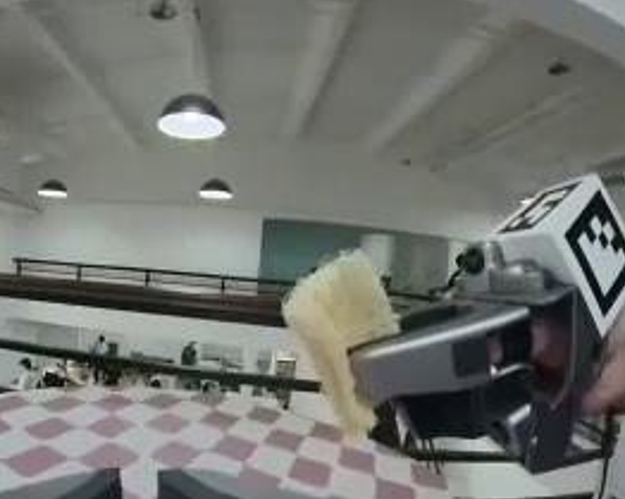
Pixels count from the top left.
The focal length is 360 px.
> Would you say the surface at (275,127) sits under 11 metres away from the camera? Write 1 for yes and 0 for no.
1
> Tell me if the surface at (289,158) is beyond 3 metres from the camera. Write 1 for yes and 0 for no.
1
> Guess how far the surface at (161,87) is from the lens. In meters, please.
That's 3.85 metres.
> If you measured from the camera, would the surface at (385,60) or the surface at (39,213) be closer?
I'd say the surface at (385,60).
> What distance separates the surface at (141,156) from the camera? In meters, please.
5.15 metres, roughly.
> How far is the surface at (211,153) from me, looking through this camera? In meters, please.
The depth is 5.43 metres.
